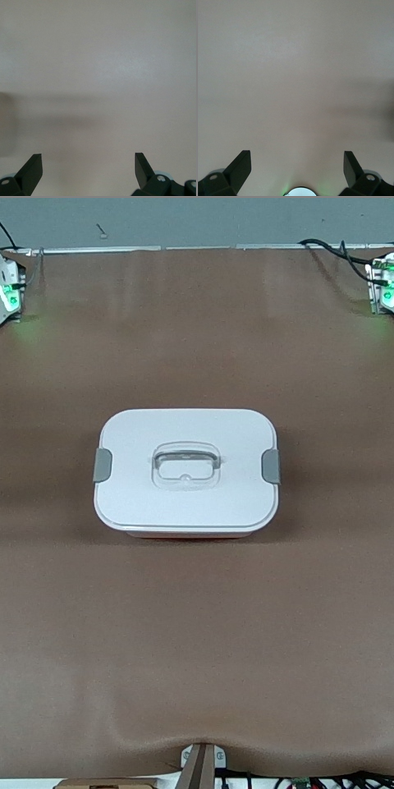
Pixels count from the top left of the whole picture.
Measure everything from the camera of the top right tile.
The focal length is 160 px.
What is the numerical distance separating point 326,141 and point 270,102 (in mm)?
278

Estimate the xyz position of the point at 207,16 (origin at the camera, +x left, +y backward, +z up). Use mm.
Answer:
(324, -606, 300)

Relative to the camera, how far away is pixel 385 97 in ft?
1.863

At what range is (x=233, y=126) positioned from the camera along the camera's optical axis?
2.271ft

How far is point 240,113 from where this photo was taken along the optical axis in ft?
2.210

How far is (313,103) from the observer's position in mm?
616

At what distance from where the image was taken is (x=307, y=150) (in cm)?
66.5

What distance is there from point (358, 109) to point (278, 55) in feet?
1.206

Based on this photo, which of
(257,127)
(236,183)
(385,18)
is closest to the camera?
(236,183)

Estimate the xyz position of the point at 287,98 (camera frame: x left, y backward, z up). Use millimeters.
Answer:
(30, -627, -1)

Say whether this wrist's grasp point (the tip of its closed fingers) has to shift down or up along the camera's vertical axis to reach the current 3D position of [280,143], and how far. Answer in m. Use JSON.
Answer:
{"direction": "down", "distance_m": 0.128}

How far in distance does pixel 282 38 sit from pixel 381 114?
18.39 inches

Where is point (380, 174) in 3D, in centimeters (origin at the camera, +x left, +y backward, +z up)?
(-35.9, -63.8, -32.5)

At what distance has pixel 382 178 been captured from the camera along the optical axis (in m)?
0.639

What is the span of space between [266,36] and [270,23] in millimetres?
48

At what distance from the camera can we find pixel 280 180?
2.354 ft

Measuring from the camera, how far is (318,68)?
584mm

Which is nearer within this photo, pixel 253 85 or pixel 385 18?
pixel 385 18

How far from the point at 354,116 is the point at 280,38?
406mm

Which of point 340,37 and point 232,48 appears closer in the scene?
point 340,37

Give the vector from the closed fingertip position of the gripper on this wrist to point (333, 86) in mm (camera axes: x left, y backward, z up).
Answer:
(-141, -425, 109)

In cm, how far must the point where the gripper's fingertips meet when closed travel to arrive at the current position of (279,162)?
58.2

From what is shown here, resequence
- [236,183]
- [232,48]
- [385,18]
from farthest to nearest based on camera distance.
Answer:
[232,48] > [385,18] > [236,183]

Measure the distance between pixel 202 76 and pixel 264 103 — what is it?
27.1cm

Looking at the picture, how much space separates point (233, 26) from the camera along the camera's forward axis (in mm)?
599

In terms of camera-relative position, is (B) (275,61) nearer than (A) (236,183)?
No

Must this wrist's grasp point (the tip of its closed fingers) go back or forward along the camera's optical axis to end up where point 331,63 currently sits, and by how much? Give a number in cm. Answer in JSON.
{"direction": "forward", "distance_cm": 40.9}
